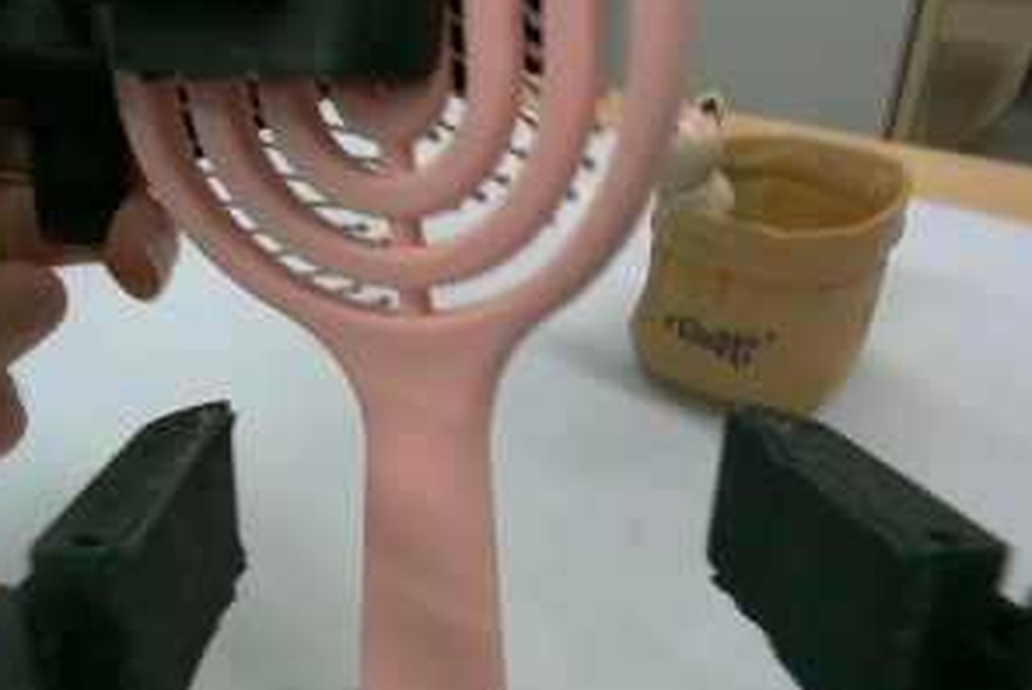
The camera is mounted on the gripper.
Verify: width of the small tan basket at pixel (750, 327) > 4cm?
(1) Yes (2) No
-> 1
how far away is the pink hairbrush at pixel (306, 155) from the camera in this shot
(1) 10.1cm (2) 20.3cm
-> 1
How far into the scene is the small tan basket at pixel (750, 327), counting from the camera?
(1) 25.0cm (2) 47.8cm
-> 1
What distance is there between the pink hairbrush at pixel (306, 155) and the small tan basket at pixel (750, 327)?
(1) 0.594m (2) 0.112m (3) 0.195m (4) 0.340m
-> 3
